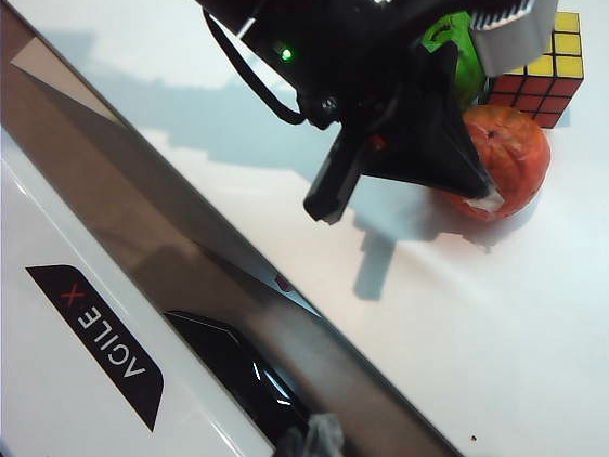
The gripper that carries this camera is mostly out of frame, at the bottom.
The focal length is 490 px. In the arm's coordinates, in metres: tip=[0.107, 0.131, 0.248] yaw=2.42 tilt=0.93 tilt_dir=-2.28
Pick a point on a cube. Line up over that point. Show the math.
Cube: at (540, 89)
Going straight down, the gripper lands at: (355, 440)
Error right in the image ≈ 0.128 m
Error up in the image ≈ 0.225 m
Image right, in the arm's axes = (cos(yaw), sin(yaw)) = (cos(2.42), sin(2.42)) = (-0.751, 0.661)
Image up, in the arm's axes = (-sin(yaw), cos(yaw)) = (-0.661, -0.751)
Move = error right * image right + error up * image up = 0.128 * (-0.751, 0.661) + 0.225 * (-0.661, -0.751) = (-0.245, -0.084) m
New position = tip + move = (0.107, 0.131) + (-0.245, -0.084) = (-0.138, 0.047) m
Distance to move = sqrt((-0.245)^2 + (-0.084)^2) = 0.259 m
Lined up before the move (within 0.02 m)? 0.259 >= 0.02, so no
